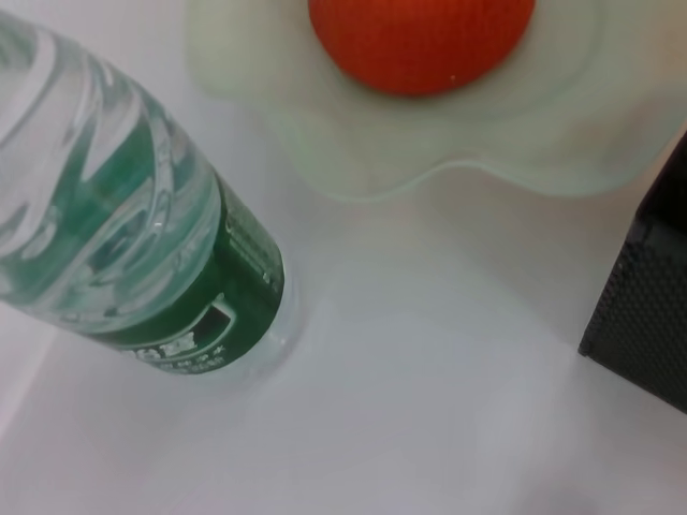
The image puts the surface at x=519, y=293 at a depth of 22.5 cm.
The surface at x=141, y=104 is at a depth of 14.1 cm.
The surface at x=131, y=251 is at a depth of 14.1 cm.
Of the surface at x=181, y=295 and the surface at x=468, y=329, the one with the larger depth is the surface at x=468, y=329.
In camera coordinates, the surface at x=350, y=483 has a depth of 21.4 cm.
